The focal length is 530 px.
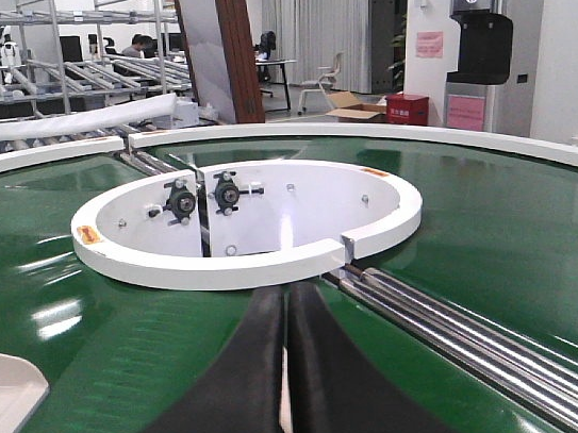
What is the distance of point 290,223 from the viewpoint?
1265 millimetres

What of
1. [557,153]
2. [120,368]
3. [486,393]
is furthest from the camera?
[557,153]

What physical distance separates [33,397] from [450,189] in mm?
896

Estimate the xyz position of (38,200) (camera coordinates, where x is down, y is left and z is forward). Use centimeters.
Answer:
(-3.5, 54.6, 115.2)

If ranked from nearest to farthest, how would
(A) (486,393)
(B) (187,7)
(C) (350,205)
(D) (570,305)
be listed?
(A) (486,393)
(D) (570,305)
(C) (350,205)
(B) (187,7)

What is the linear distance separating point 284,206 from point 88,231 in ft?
1.70

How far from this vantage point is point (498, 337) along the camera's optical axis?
0.61 metres

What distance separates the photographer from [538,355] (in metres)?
0.58

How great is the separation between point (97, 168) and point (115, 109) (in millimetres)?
711

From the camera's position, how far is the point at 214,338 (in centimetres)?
62.8

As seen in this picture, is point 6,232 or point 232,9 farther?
point 232,9

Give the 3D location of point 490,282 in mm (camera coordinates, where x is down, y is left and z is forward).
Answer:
(91, -279, 744)

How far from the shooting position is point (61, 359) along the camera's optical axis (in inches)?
23.60

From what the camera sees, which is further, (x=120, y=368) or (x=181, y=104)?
(x=181, y=104)

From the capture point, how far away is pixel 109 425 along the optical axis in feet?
1.64

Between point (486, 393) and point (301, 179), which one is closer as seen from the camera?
point (486, 393)

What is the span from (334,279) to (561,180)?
707mm

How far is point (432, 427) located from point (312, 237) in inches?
46.35

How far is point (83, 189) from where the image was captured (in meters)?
1.22

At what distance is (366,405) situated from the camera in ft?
0.24

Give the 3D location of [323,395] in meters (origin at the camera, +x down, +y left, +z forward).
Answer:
(0.025, -0.005, 0.075)

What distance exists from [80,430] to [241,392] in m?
0.49

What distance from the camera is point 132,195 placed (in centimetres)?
107.7
